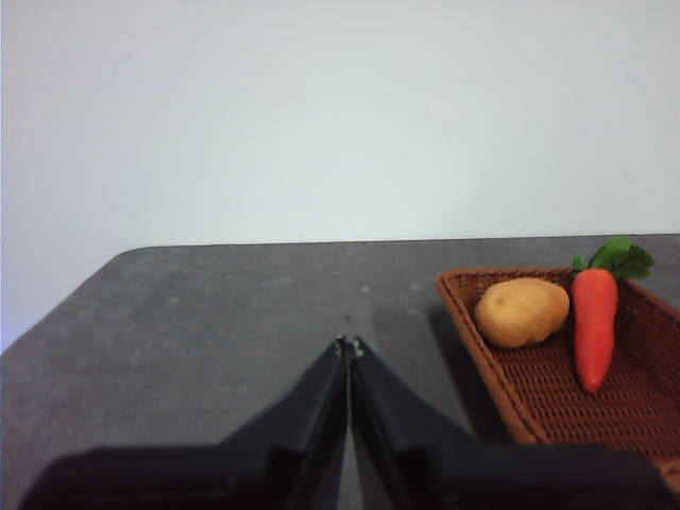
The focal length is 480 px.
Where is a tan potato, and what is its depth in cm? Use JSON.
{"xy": [521, 310], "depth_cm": 42.8}
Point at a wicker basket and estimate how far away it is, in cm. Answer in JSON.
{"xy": [544, 406], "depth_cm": 37.4}
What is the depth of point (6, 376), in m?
0.43
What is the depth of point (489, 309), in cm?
43.9
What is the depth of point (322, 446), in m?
0.09
